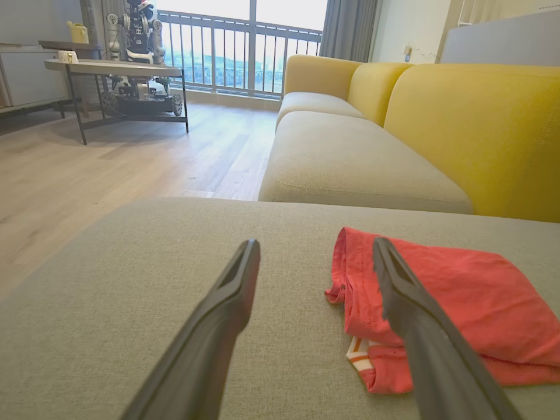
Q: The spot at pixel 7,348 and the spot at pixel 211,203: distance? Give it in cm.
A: Approx. 30.6 cm
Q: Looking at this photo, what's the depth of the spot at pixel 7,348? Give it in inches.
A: Approx. 9.6 in
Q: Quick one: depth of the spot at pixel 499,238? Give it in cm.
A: Approx. 41.6 cm
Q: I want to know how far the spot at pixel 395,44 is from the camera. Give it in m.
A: Approx. 2.484 m
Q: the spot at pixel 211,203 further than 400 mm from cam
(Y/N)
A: Y
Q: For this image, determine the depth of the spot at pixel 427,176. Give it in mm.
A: Approx. 769 mm
